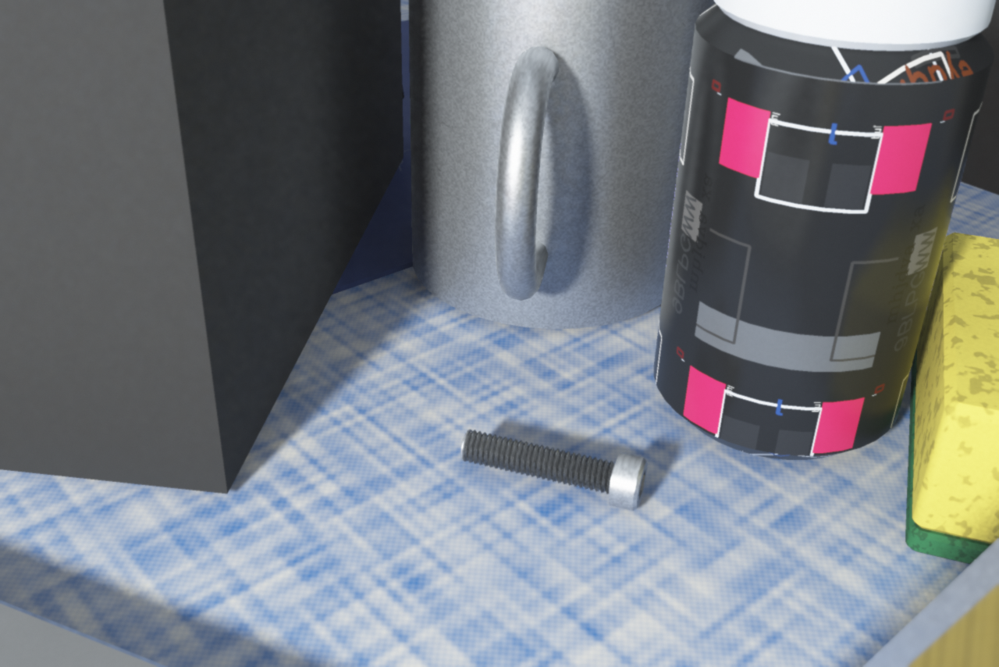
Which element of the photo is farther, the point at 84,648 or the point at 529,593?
the point at 529,593

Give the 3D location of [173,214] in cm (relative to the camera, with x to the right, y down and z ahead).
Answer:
(-6.3, -2.3, 21.5)

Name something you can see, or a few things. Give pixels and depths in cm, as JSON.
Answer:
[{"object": "mug", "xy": [584, 154], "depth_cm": 28.9}]

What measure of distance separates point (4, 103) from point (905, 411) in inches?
8.85

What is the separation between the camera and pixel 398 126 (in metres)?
0.41

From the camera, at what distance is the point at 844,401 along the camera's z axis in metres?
0.26

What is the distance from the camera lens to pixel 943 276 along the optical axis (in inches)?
10.80

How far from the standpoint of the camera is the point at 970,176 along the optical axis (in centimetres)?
61.4

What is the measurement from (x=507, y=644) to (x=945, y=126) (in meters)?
0.14

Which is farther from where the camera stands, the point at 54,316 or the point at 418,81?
the point at 418,81

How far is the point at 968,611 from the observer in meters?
0.11

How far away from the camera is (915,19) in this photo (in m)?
0.21

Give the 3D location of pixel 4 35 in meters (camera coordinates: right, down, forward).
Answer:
(-0.090, -0.054, 0.200)

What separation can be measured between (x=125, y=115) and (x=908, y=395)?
20.9 cm

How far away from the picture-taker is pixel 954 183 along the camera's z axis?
0.24 m

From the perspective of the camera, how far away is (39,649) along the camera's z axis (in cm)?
19.8

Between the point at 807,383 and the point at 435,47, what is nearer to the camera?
the point at 807,383

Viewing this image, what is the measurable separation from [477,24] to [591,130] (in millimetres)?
39
